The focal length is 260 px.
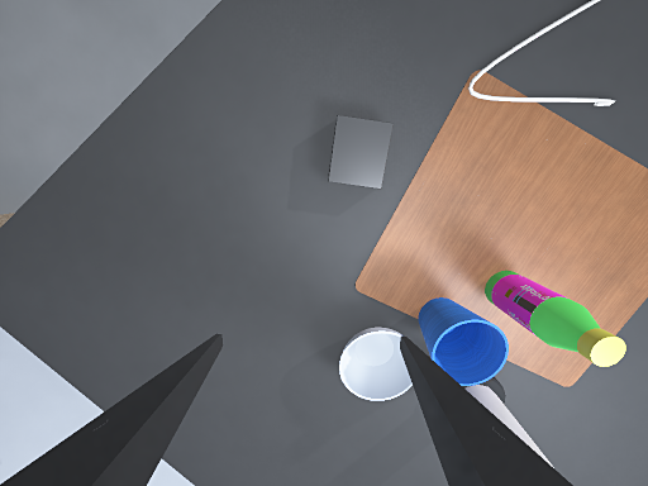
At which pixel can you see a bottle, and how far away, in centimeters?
(553, 318), 26.2 centimeters

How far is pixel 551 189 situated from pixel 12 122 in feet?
4.89

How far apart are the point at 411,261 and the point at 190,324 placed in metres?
0.32

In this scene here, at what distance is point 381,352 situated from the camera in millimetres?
385

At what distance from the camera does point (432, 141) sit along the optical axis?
1.049 ft

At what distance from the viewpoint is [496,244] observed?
0.35 m

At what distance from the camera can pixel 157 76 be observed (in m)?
0.30

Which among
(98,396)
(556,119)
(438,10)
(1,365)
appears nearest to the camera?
(438,10)

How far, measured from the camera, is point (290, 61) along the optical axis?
29.9 cm

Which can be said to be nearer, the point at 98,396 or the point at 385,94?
the point at 385,94

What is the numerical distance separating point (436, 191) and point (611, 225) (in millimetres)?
237

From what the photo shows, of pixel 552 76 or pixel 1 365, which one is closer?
pixel 552 76

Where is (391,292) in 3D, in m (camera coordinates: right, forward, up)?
(0.094, 0.365, -0.069)

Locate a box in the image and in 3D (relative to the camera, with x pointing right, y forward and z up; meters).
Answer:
[360, 152], at (0.041, 0.299, 0.102)

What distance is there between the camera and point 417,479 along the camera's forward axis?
448 mm

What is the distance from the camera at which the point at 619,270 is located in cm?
35.8

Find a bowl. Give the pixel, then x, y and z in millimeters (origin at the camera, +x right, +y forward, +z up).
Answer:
(375,365), at (76, 389, -180)

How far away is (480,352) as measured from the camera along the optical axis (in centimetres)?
32.7

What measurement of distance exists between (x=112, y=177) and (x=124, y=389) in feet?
1.04

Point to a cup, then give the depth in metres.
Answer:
(465, 343), 0.349 metres

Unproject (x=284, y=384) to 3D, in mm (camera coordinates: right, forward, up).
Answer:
(-61, 402, -215)
